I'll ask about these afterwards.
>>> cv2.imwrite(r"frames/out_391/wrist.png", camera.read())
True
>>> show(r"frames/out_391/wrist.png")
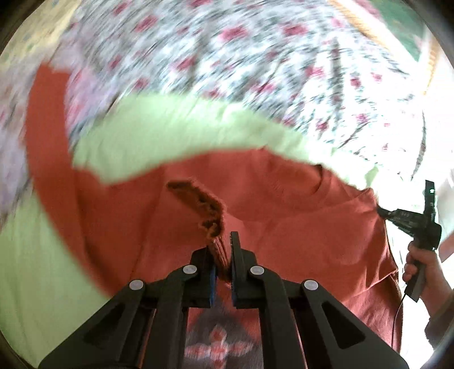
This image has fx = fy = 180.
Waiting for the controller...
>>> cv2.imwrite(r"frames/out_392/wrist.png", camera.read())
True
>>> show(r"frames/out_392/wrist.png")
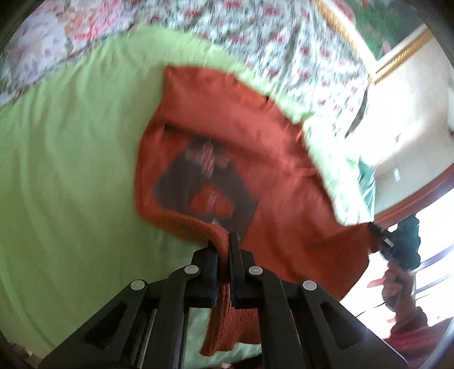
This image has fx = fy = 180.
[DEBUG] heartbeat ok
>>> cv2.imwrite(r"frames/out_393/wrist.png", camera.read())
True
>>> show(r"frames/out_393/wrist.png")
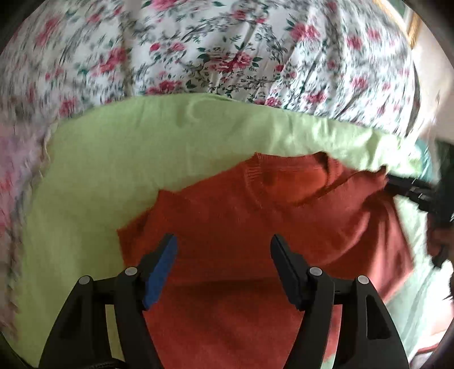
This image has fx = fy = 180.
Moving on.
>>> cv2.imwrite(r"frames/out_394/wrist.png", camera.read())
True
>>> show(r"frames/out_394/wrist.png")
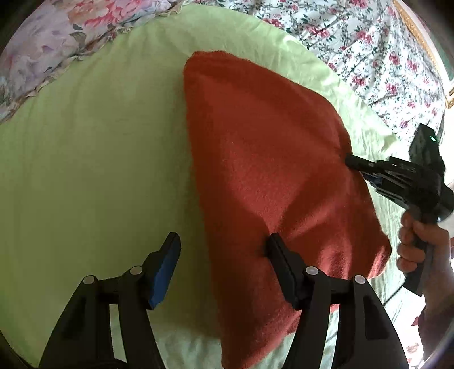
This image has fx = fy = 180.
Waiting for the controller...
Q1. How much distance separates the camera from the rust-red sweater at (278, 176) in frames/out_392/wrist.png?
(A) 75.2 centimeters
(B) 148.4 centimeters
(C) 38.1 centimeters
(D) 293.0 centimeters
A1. C

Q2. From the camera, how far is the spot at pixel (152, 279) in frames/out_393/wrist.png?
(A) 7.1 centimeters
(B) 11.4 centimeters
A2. A

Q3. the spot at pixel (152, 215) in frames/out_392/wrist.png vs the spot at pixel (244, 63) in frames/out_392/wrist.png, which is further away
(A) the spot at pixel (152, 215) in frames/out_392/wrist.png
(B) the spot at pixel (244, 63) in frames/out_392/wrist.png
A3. B

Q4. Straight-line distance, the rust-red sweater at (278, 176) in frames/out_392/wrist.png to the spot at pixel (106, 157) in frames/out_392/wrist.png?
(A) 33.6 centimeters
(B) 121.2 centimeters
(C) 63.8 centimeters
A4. A

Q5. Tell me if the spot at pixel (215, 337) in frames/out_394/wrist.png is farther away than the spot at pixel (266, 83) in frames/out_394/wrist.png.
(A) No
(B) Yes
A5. A

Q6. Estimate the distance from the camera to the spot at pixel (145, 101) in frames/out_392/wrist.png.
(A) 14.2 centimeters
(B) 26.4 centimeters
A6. B

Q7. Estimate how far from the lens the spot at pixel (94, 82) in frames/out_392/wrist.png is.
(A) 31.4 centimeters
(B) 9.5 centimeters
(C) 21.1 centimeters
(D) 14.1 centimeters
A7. C

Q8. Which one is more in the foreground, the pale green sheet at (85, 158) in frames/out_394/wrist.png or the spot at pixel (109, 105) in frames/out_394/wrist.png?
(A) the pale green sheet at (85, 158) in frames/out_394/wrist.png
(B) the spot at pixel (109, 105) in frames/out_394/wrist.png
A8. A

